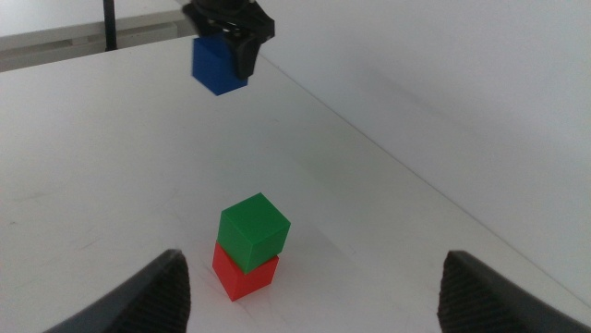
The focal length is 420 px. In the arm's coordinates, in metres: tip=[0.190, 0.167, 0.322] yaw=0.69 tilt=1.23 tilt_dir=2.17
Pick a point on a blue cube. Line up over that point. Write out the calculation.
Blue cube: pixel (214, 73)
Where the gripper would land: below the picture
Offset right in the picture: about -0.062 m
Offset up in the picture: about 0.326 m
Picture right, in the arm's axes = (cos(yaw), sin(yaw)) = (cos(0.69), sin(0.69)) = (0.771, 0.637)
Picture up, in the arm's axes = (-sin(yaw), cos(yaw)) = (-0.637, 0.771)
Move = offset right * picture right + offset up * picture up = -0.062 * (0.771, 0.637) + 0.326 * (-0.637, 0.771) = (-0.255, 0.212) m
Target = tip + move = (0.190, 0.167) + (-0.255, 0.212) = (-0.065, 0.379) m
Distance to move = sqrt((-0.255)^2 + 0.212^2) = 0.332 m
Lined up before moving (within 0.02 m)? 0.332 >= 0.02, so no
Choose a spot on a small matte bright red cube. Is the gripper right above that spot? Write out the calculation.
Small matte bright red cube: pixel (241, 283)
Where the gripper would land: below the picture
Offset right in the picture: about 0.006 m
Offset up in the picture: about 0.187 m
Picture right, in the arm's axes = (cos(yaw), sin(yaw)) = (cos(0.69), sin(0.69)) = (0.771, 0.637)
Picture up, in the arm's axes = (-sin(yaw), cos(yaw)) = (-0.637, 0.771)
Move = offset right * picture right + offset up * picture up = 0.006 * (0.771, 0.637) + 0.187 * (-0.637, 0.771) = (-0.114, 0.148) m
Target = tip + move = (0.190, 0.167) + (-0.114, 0.148) = (0.076, 0.315) m
Distance to move = sqrt((-0.114)^2 + 0.148^2) = 0.187 m
Lined up (within 0.02 m)? 0.187 >= 0.02, so no
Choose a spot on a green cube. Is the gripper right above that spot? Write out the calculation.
Green cube: pixel (253, 223)
Where the gripper would land: below the picture
Offset right in the picture: about 0.003 m
Offset up in the picture: about 0.202 m
Picture right, in the arm's axes = (cos(yaw), sin(yaw)) = (cos(0.69), sin(0.69)) = (0.771, 0.637)
Picture up, in the arm's axes = (-sin(yaw), cos(yaw)) = (-0.637, 0.771)
Move = offset right * picture right + offset up * picture up = 0.003 * (0.771, 0.637) + 0.202 * (-0.637, 0.771) = (-0.126, 0.158) m
Target = tip + move = (0.190, 0.167) + (-0.126, 0.158) = (0.064, 0.325) m
Distance to move = sqrt((-0.126)^2 + 0.158^2) = 0.202 m
Lined up (within 0.02 m)? 0.202 >= 0.02, so no
